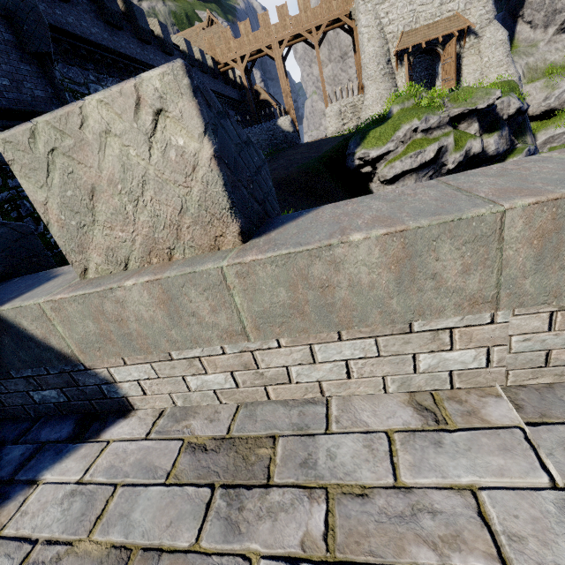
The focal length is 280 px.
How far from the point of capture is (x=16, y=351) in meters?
2.14

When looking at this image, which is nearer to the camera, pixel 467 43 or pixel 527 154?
pixel 527 154

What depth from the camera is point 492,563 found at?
103 centimetres

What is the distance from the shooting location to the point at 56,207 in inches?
72.6

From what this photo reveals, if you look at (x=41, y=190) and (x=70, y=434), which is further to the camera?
(x=70, y=434)

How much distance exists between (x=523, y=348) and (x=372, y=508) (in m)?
1.12

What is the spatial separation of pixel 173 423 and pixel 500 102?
26.8 meters

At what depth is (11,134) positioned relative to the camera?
5.49 ft

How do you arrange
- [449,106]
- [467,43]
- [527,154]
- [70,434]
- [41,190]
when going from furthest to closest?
[467,43]
[527,154]
[449,106]
[70,434]
[41,190]

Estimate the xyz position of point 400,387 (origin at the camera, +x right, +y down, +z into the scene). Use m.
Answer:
(0.73, 0.65, 1.75)

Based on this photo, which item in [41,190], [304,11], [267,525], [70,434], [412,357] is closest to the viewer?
[267,525]

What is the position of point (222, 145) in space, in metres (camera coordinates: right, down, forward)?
(-0.35, -0.80, 1.64)

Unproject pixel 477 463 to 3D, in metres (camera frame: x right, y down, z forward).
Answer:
(0.90, 0.84, 1.30)

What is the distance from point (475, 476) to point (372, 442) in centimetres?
46

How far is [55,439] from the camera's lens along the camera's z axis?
2.21 m

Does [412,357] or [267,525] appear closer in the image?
[267,525]

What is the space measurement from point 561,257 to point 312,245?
1.10 metres

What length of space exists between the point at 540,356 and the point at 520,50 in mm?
39844

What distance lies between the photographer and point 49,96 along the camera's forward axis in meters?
8.72

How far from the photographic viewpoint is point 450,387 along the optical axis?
168 cm

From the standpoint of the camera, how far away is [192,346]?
184 centimetres

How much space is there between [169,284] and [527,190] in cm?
187

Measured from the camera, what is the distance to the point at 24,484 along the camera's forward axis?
6.26ft
